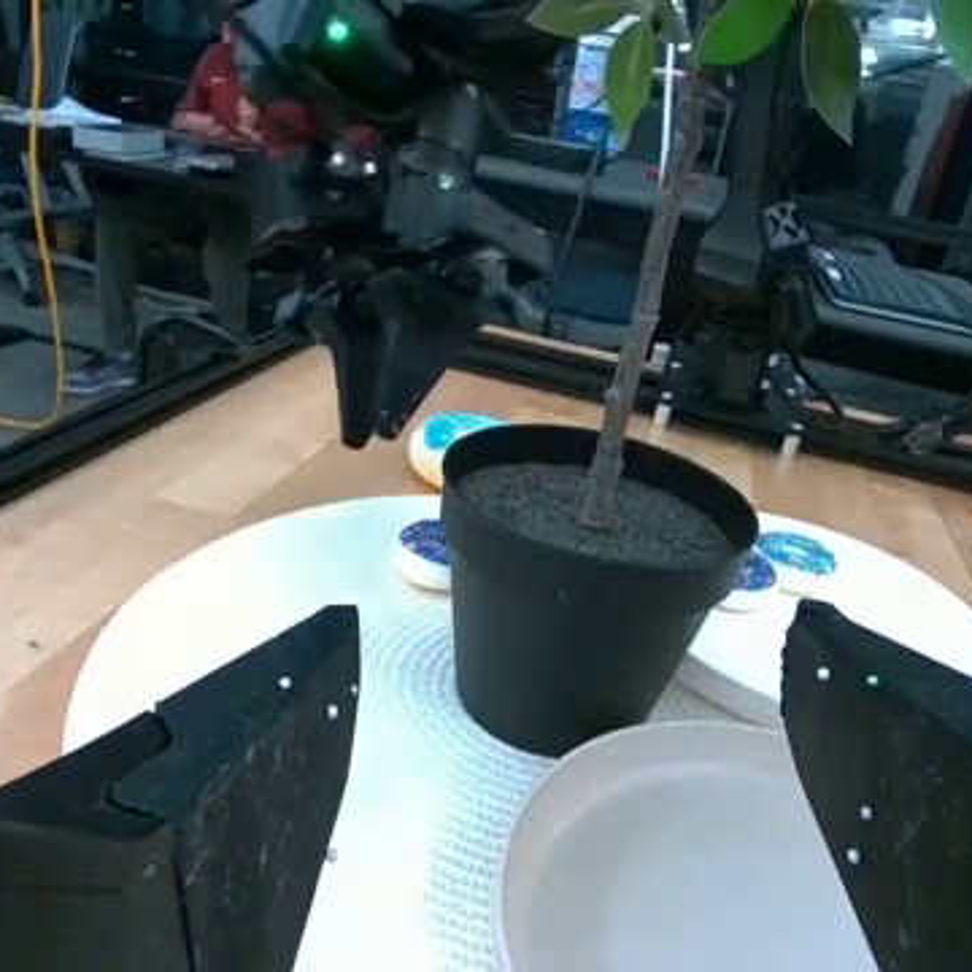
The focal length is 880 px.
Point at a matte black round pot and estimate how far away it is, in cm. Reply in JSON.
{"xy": [576, 622], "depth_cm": 30.1}
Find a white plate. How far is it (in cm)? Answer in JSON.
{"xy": [665, 865], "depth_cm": 29.6}
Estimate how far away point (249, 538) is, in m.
0.449
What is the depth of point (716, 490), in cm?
36.2
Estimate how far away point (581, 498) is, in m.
0.346
